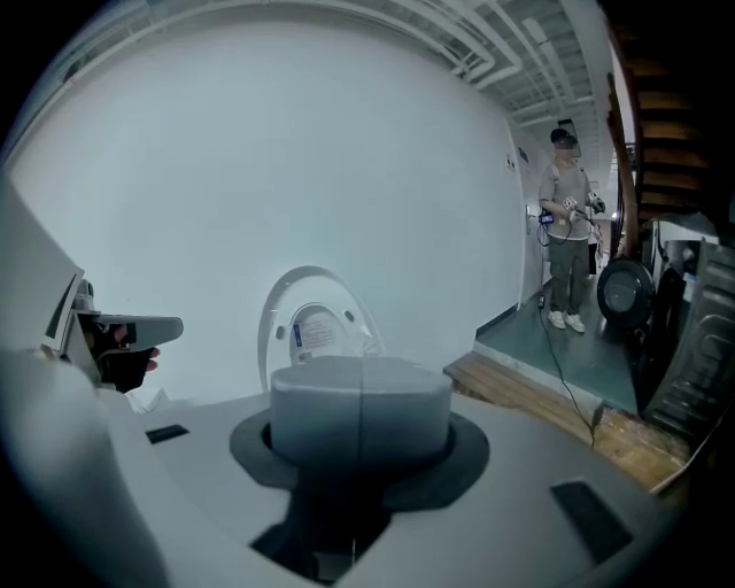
| farther from lens, the spot at pixel [383, 286] or the spot at pixel [488, 182] | The spot at pixel [488, 182]. |
| camera-to-spot at pixel [470, 304] distance | 1084 mm. |
| lens-to-spot at pixel [202, 286] distance | 468 mm. |
| nearest pick (the spot at pixel [350, 244], the spot at pixel [502, 303]) | The spot at pixel [350, 244]. |
| viewer distance to the spot at pixel [481, 230] | 1005 mm. |
| direct distance the spot at pixel [488, 182]–the spot at pixel [481, 230] | 412 mm. |
| Distance (the spot at pixel [350, 244], the spot at pixel [470, 304]) | 927 mm. |
